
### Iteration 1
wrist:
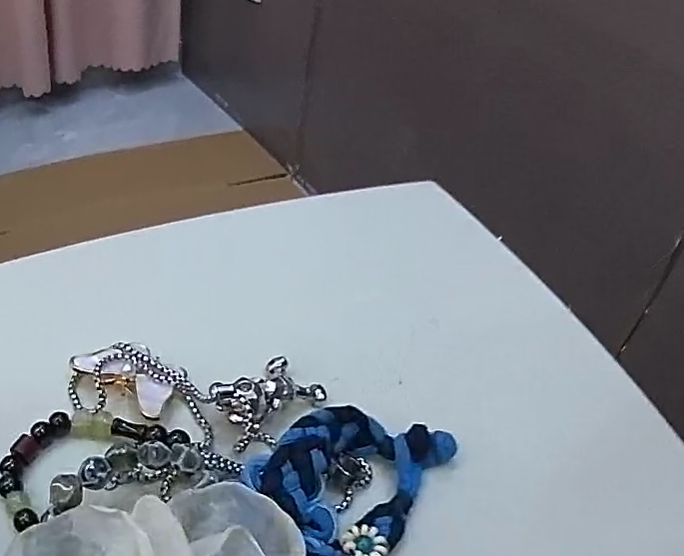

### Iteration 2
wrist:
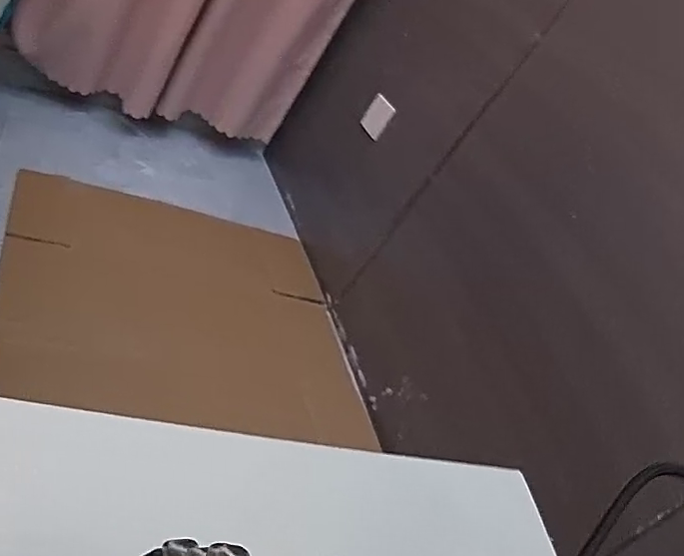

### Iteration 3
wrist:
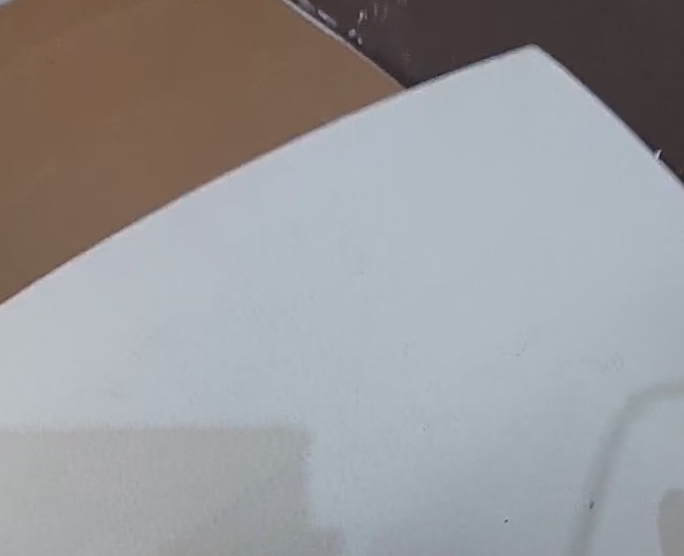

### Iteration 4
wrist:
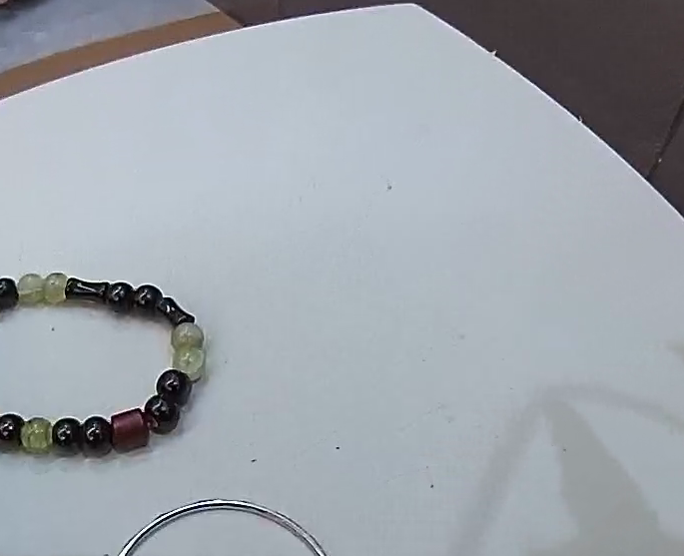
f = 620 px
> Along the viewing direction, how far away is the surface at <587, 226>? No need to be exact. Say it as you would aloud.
Nineteen centimetres
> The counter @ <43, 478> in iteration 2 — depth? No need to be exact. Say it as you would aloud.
Twenty-two centimetres
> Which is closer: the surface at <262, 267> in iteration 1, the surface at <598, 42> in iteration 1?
The surface at <262, 267> in iteration 1
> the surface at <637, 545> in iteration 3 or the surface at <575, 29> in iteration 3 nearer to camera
The surface at <637, 545> in iteration 3
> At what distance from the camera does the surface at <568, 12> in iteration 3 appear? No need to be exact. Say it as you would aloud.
Fifty-five centimetres
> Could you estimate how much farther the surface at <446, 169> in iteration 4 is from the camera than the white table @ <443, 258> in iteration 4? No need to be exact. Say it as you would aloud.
Three centimetres
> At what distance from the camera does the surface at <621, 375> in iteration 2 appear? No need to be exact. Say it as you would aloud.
Seventy-three centimetres
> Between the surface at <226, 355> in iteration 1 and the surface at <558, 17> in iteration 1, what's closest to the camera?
The surface at <226, 355> in iteration 1
